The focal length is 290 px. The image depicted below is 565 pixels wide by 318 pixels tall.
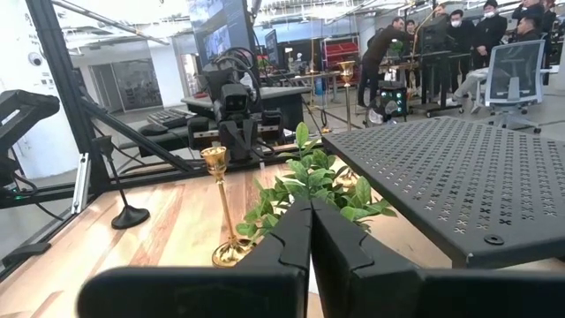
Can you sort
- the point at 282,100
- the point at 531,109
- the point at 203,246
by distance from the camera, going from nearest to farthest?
the point at 203,246
the point at 282,100
the point at 531,109

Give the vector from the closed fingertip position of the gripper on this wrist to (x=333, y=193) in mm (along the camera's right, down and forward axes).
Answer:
(37, 11, 159)

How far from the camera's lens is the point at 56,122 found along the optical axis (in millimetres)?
3281

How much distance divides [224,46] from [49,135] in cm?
330.4

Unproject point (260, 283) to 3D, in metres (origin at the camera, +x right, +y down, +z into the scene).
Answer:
(-0.003, 0.015, 0.035)

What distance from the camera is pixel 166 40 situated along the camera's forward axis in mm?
3810

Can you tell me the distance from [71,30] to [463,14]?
4.95 metres

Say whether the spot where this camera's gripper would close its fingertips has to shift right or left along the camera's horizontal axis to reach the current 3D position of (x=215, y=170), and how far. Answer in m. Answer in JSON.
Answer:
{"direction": "left", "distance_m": 0.092}

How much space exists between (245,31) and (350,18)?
372.1 centimetres

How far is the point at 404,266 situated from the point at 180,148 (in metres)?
1.02

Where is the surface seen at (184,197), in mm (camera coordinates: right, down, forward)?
(-212, 79, 620)

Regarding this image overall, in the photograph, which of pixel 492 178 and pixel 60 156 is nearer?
pixel 492 178

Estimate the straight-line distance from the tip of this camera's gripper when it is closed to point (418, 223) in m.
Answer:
0.12

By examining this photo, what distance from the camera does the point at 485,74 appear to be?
3.49m

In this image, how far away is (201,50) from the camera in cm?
136.1

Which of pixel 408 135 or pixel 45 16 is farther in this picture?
pixel 45 16

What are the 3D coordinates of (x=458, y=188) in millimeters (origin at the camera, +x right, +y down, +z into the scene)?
(141, 22, 229)

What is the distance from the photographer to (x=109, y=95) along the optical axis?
3.70 metres

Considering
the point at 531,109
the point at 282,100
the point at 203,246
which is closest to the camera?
the point at 203,246

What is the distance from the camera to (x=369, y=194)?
27.2cm

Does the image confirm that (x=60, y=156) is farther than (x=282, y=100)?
Yes

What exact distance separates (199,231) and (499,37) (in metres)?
4.58

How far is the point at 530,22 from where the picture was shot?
351.4 centimetres

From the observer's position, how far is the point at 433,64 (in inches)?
158.15

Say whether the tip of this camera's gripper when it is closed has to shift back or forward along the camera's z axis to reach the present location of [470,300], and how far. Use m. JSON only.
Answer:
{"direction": "back", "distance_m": 0.074}

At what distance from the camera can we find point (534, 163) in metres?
0.26

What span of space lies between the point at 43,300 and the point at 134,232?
154 millimetres
